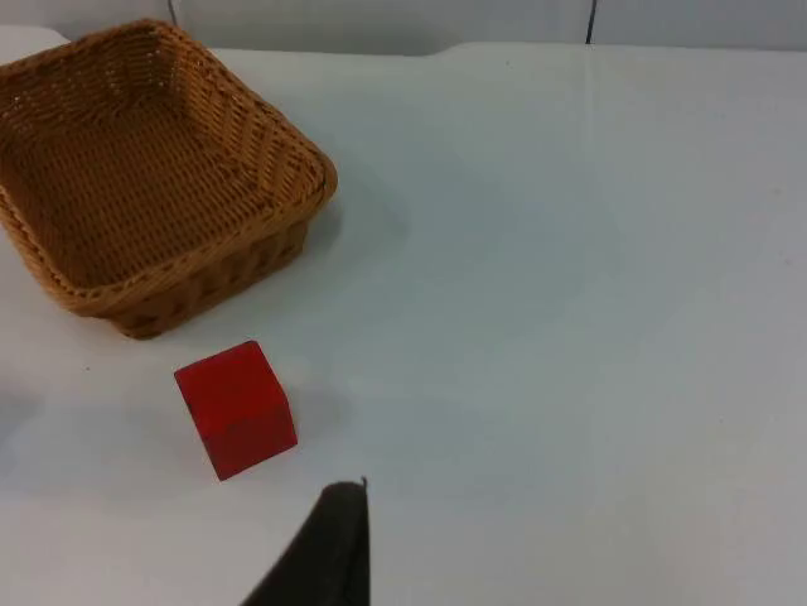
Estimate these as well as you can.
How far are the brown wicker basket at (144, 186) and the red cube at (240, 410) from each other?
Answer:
About 0.262 m
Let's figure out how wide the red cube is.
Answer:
About 0.047 m
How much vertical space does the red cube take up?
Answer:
About 0.049 m
